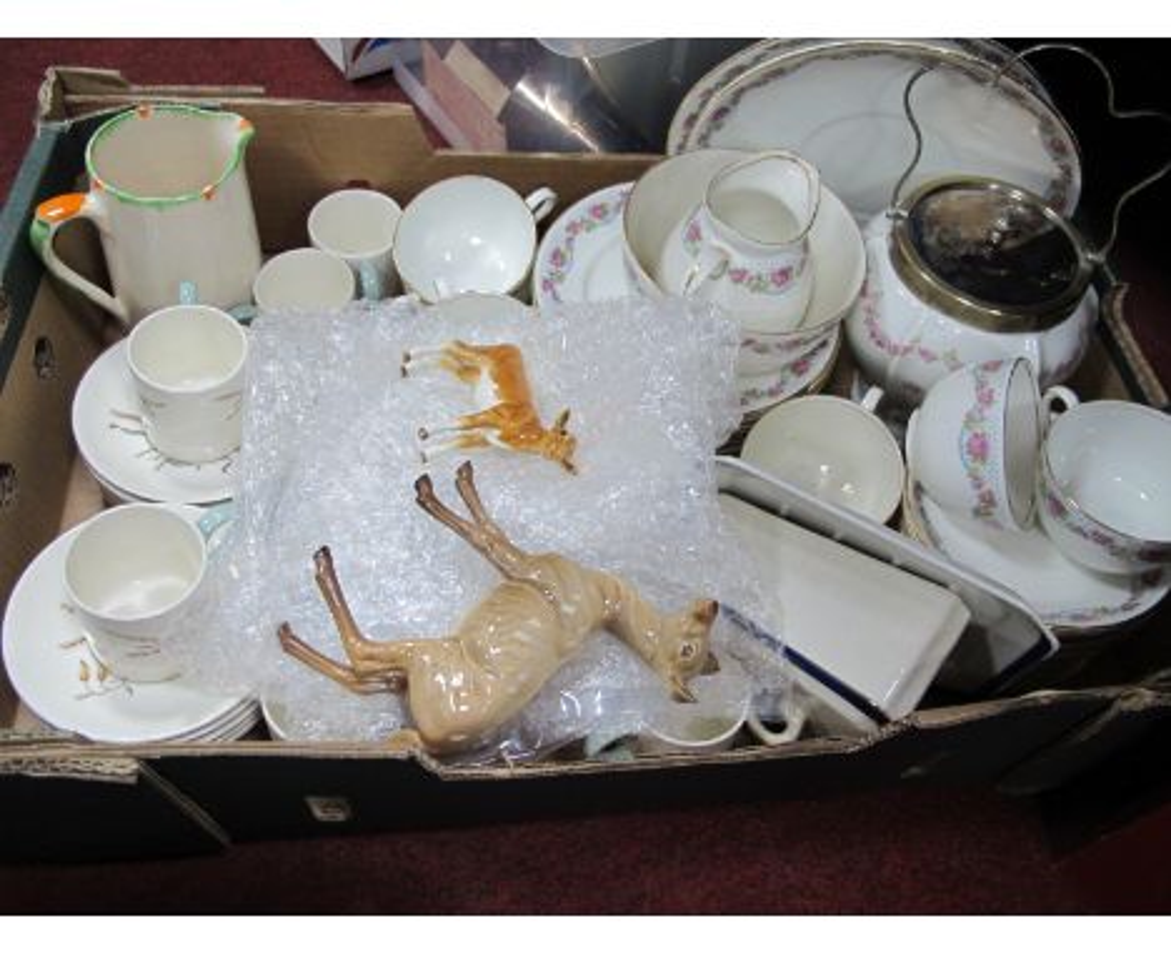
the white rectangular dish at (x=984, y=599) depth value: 85 centimeters.
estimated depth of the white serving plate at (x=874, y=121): 99 centimeters.
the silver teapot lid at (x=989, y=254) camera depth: 92 centimeters.
